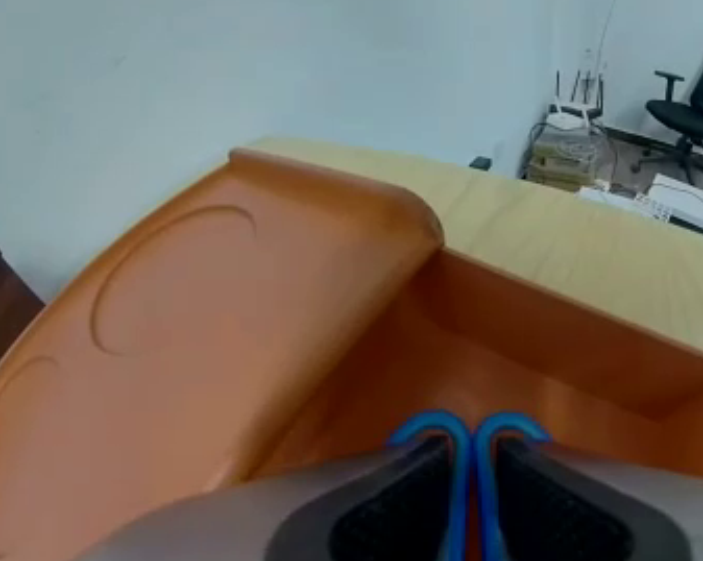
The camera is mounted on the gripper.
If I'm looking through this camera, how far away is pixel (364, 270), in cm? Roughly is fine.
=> 11 centimeters.
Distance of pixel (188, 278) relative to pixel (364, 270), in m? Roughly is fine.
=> 0.07 meters.
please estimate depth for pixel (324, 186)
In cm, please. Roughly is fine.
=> 14 centimeters.
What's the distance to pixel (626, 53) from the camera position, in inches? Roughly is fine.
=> 51 inches.
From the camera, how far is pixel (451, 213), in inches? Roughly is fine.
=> 9 inches.
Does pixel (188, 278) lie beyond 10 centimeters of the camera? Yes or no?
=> Yes.
